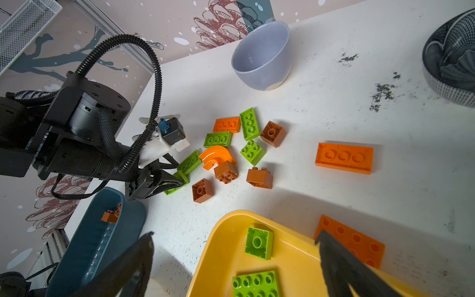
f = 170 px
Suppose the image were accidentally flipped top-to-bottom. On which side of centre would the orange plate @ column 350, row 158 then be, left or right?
right
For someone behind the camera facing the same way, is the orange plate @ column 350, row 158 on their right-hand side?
yes
